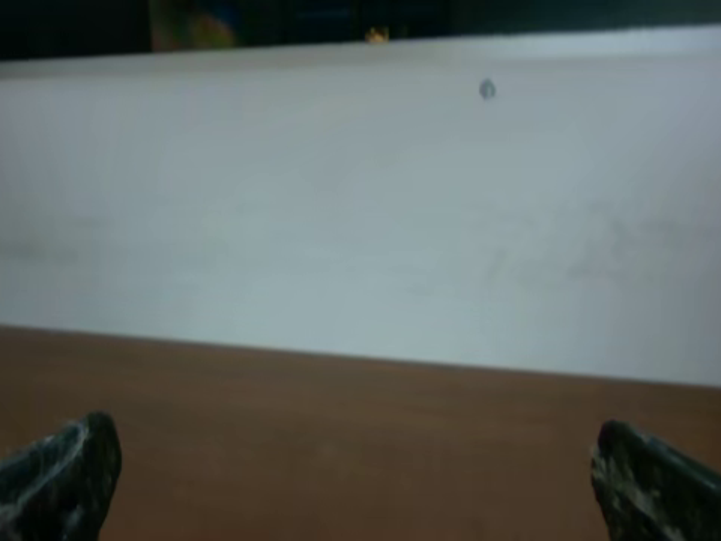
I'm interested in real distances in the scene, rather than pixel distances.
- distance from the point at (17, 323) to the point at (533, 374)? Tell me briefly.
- Around 0.774 metres, point to point.
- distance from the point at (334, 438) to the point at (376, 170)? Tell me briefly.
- Around 0.302 metres, point to point.
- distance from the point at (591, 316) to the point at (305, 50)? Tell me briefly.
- Around 0.453 metres, point to point.
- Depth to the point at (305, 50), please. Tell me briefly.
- The camera is 0.558 metres from the point at (305, 50).
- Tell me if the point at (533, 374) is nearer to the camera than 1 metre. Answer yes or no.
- Yes
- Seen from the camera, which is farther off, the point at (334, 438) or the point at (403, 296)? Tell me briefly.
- the point at (403, 296)
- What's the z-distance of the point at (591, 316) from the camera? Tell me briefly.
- Roughly 0.571 metres from the viewpoint.
